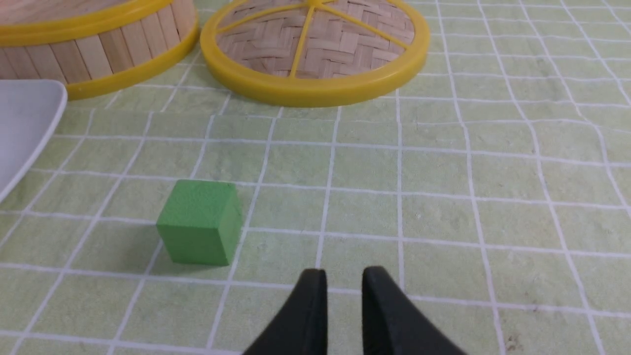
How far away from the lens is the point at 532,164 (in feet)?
1.02

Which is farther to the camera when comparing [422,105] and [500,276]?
[422,105]

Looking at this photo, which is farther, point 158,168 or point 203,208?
point 158,168

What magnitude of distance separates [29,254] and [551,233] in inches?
12.22

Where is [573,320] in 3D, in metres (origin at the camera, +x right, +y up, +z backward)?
(0.127, -0.069, -0.229)

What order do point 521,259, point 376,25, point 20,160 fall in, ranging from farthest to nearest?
point 376,25
point 20,160
point 521,259

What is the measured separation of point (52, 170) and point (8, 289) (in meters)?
0.10

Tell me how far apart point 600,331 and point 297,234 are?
0.551 feet

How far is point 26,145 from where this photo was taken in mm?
326

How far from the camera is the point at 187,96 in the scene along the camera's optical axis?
1.264 feet

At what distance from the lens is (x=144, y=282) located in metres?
0.25

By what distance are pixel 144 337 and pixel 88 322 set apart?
0.03m

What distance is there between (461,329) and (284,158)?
0.17 m

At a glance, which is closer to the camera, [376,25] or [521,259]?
[521,259]

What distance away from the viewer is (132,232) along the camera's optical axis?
27.6 cm

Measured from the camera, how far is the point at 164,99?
0.38 meters

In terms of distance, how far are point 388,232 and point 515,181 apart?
0.10m

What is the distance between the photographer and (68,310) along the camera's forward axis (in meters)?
0.24

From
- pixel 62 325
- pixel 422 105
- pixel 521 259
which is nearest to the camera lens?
pixel 62 325

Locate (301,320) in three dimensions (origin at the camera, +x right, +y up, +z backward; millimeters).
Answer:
(-5, -26, -87)

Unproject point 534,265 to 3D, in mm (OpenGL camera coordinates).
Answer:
(118, -45, -254)

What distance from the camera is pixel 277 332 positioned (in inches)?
3.29

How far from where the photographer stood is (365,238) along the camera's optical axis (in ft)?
0.88
